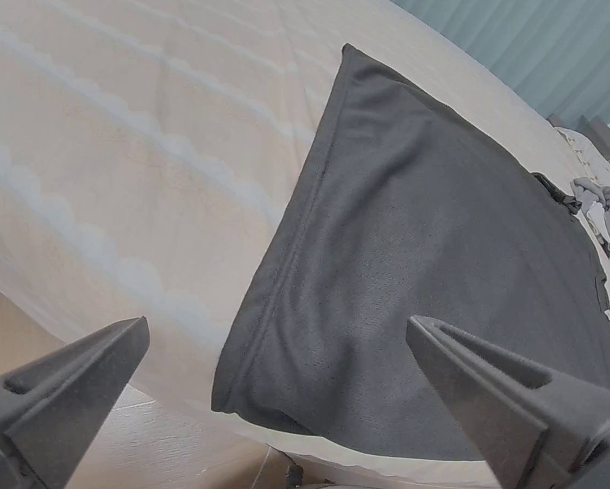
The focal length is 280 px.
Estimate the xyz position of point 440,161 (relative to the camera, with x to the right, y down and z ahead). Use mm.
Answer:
(147, -84, 280)

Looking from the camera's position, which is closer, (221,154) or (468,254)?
(221,154)

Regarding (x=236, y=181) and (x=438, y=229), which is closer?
(x=236, y=181)

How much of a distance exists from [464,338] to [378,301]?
3.39 inches

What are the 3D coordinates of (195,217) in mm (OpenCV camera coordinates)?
(-58, -13, 143)

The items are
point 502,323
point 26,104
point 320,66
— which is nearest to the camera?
point 26,104

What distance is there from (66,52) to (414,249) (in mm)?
310

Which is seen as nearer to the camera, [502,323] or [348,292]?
[348,292]

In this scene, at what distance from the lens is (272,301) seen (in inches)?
5.59

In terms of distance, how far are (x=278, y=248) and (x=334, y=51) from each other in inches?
12.66

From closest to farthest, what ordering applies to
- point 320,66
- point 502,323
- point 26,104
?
point 26,104
point 502,323
point 320,66

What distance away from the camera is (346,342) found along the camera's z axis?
0.147m

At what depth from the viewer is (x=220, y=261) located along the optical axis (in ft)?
0.462

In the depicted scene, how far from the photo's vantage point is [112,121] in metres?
0.139

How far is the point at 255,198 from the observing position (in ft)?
0.539

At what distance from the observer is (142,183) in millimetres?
135

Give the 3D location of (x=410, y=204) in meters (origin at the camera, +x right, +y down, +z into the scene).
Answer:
(0.085, -0.030, 0.220)

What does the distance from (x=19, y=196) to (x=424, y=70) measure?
2.048ft

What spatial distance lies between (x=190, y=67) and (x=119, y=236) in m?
0.160

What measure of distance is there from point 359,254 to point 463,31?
170.8 centimetres

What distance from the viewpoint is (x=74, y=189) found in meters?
0.117

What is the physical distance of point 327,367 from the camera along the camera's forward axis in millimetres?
138

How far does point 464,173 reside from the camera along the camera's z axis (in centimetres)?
29.4
